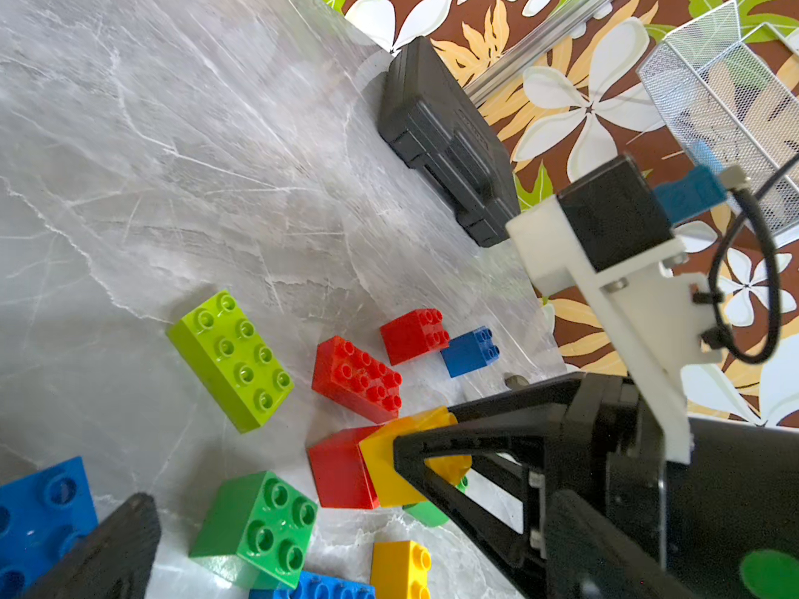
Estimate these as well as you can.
- Up/down (gripper camera) from the tool axis to the small yellow brick at (402, 579): down
- the small yellow brick at (402, 579) left-right offset from the fingertips: right: 2.8 cm
- end effector to the small yellow brick at (402, 579) axial: 6.8 cm
